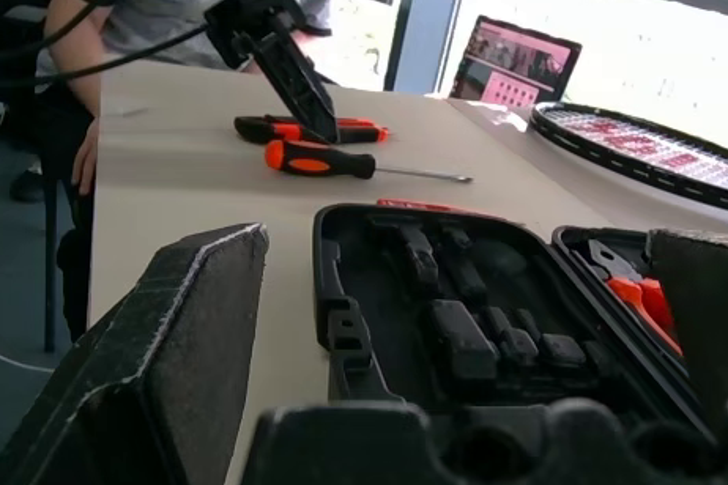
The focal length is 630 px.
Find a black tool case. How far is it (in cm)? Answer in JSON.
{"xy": [448, 312], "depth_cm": 29.6}
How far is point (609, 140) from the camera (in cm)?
67.7
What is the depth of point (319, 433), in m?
0.05
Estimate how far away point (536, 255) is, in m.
0.37
